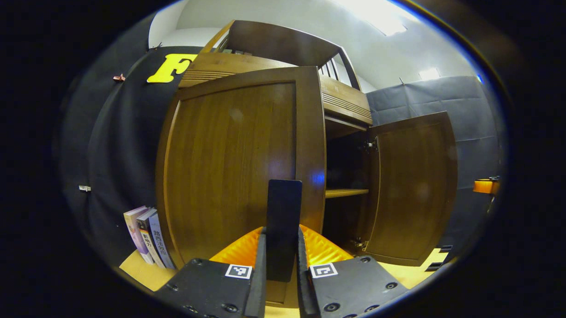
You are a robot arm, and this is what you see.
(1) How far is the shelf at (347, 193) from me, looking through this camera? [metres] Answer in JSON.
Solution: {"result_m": 0.40}
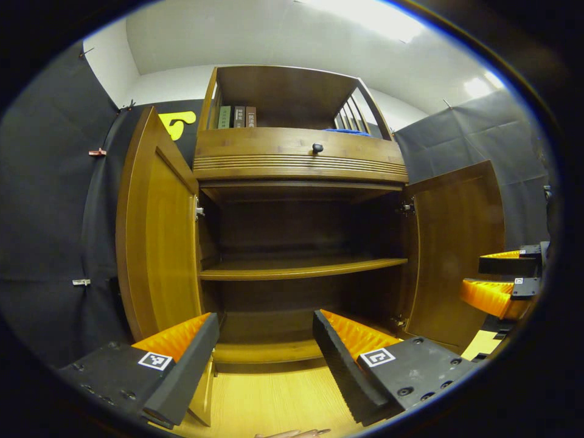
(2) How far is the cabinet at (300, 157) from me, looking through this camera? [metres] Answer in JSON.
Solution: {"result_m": 0.44}
